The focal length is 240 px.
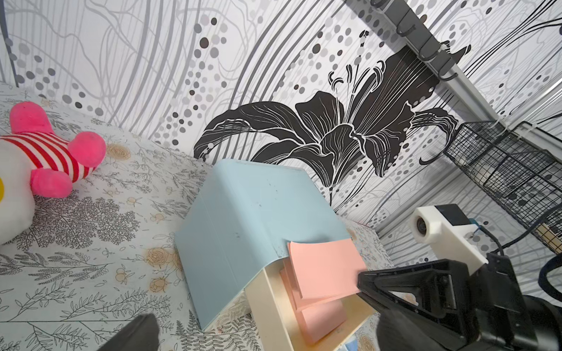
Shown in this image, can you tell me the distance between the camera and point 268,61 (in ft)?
1.505

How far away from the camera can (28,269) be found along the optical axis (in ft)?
0.753

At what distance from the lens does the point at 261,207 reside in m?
0.259

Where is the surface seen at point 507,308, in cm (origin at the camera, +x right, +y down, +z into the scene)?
(15.7, 8.7, 17.5)

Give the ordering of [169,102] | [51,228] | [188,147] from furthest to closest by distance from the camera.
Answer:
[188,147], [169,102], [51,228]

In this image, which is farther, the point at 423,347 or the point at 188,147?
the point at 188,147

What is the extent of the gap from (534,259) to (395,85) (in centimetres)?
49.4

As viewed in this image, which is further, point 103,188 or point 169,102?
point 169,102

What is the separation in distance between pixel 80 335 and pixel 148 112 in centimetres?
35.5

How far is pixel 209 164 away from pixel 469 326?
18.99 inches

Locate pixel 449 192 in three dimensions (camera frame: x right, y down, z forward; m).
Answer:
(0.500, 0.049, 0.754)

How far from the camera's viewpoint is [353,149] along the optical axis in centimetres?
64.8

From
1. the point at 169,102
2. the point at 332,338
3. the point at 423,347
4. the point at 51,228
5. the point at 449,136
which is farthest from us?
the point at 449,136

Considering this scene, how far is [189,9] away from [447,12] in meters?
0.476

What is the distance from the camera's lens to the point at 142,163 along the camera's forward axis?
41.9 centimetres

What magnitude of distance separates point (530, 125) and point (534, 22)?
24.1 centimetres

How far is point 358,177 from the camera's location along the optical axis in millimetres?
712

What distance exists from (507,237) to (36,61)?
103.4cm

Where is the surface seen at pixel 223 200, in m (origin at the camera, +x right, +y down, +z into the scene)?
(-0.064, 0.026, 0.262)

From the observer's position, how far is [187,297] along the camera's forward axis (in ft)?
1.013

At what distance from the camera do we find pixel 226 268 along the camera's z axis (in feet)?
0.831

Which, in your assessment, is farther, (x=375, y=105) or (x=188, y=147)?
(x=375, y=105)

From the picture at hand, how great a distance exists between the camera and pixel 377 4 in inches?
15.36
